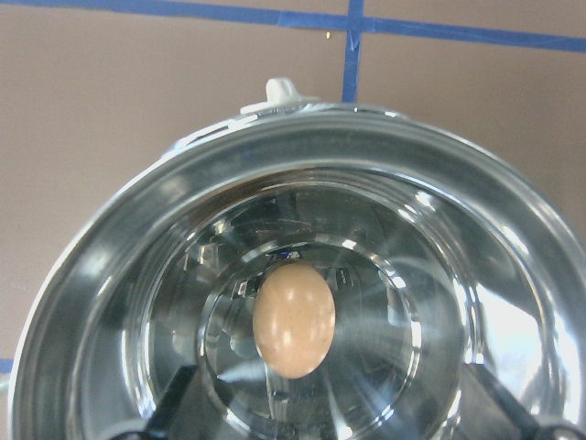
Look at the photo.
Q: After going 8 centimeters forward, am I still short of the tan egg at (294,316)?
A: no
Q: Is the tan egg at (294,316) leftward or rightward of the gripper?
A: left
